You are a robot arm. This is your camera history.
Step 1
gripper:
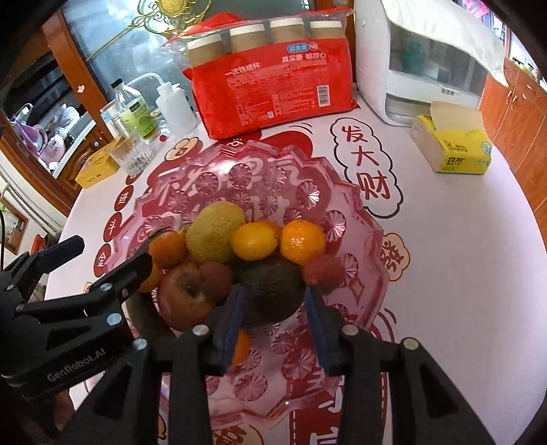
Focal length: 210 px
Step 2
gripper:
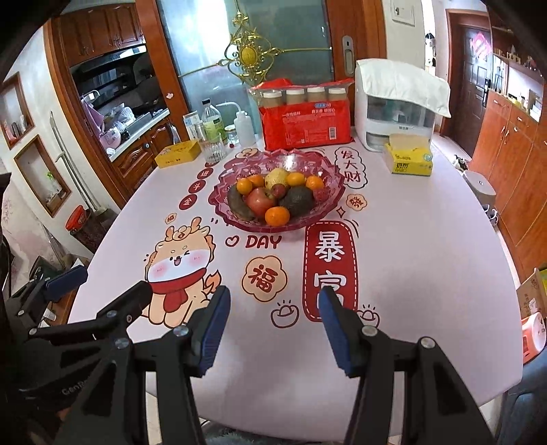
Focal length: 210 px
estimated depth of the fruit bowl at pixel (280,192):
16.2 inches
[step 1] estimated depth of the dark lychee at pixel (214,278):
6.2 inches
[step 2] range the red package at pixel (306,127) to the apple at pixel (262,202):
13.3 inches
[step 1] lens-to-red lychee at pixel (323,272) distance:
6.0 inches
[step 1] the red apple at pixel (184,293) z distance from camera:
6.3 inches
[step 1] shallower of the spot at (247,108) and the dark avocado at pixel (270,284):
the dark avocado at pixel (270,284)
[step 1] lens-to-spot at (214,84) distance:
9.8 inches
